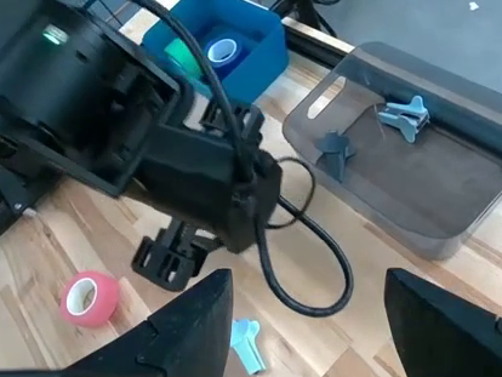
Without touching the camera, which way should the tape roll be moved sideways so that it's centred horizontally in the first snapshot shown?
Right.
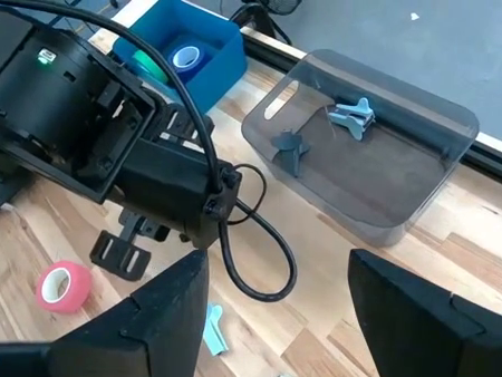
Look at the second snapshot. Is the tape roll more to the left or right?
Left.
